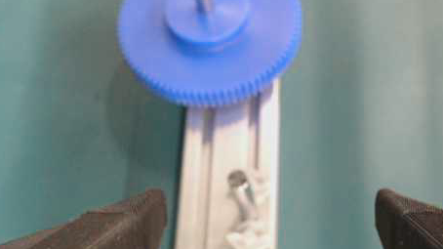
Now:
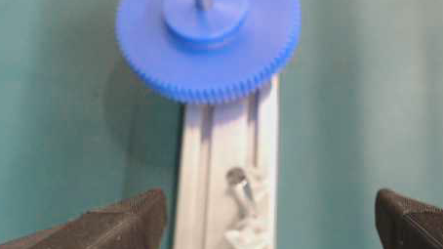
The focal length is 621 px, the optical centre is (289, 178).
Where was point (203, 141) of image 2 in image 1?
[205, 144]
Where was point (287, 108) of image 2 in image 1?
[288, 110]
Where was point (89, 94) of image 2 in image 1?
[91, 96]
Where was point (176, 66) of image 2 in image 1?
[177, 69]
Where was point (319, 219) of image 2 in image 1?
[320, 220]
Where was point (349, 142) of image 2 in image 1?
[350, 144]
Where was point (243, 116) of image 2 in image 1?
[244, 119]
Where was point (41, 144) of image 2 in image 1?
[43, 145]
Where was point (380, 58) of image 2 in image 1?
[380, 60]
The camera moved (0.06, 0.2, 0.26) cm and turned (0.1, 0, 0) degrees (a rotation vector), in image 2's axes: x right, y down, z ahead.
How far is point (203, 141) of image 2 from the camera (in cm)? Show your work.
Match in image 1: (205, 144)
Lens distortion: small
With the camera's turn undone = (205, 144) rotated by (-0.1, 0, 0) degrees = (205, 145)
Parallax in y = 145 - 141 = 4 px, too small to triangulate
Depth ~ 41.2 cm
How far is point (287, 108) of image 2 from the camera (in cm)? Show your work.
Match in image 1: (288, 110)
Lens distortion: small
With the camera's turn undone = (288, 110) rotated by (-0.1, 0, 0) degrees = (288, 111)
Parallax in y = 111 - 108 = 3 px, too small to triangulate
Depth ~ 44.4 cm
